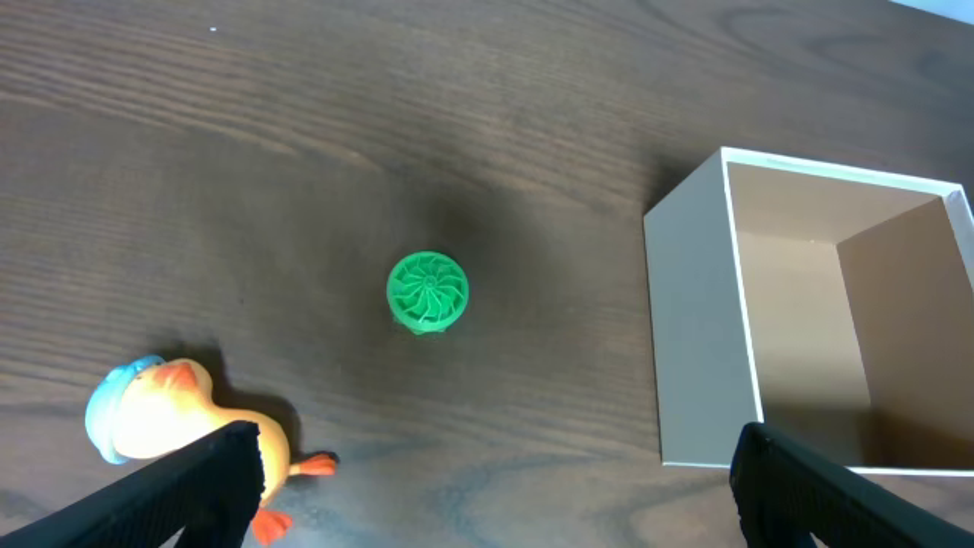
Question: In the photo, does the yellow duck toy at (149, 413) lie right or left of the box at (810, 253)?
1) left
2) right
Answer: 1) left

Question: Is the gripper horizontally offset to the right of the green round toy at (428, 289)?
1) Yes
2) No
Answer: 1) Yes

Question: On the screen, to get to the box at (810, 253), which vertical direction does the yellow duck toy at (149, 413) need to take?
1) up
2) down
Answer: 1) up

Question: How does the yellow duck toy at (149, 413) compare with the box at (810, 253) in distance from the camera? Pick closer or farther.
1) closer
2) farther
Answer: 1) closer

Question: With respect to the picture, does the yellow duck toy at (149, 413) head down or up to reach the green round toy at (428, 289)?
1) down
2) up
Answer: 2) up

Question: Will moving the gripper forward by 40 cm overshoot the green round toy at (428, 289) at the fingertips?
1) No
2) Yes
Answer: 2) Yes

